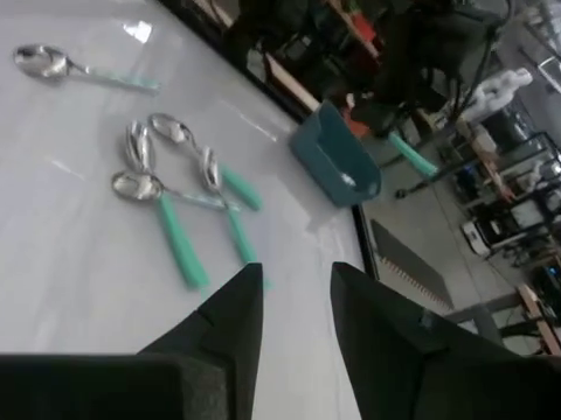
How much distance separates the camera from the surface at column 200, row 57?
0.62 meters
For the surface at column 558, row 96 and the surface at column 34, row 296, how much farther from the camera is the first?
4.55 meters
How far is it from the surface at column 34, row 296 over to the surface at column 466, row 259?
5.52 meters
